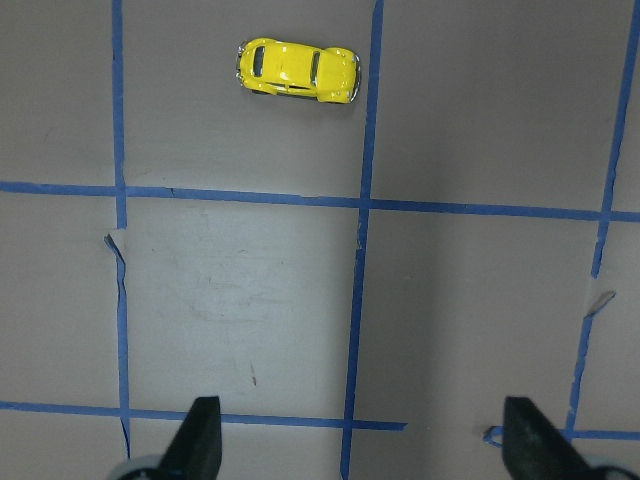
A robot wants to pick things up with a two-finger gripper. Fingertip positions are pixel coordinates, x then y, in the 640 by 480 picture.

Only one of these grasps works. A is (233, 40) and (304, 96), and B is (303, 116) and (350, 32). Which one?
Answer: B

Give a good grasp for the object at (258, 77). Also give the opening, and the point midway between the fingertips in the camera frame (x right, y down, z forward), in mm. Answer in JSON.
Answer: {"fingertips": [[295, 108], [302, 35]], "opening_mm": 65, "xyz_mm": [-24, -154, 428]}

